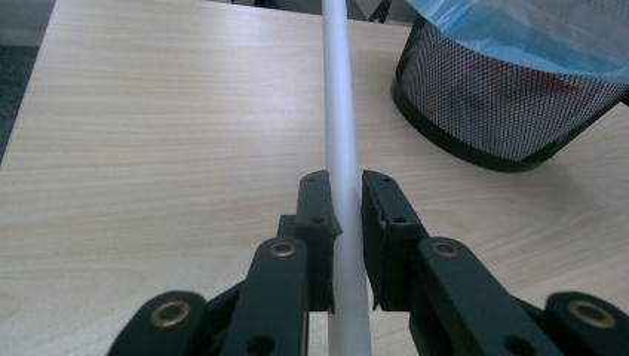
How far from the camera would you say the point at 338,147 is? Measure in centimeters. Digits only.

11.1

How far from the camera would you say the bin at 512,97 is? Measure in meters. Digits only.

0.259

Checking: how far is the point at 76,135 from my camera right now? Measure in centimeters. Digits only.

20.9

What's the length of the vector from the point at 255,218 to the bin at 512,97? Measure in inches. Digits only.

8.8

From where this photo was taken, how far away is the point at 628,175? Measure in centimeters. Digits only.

37.7

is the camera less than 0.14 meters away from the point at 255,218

no

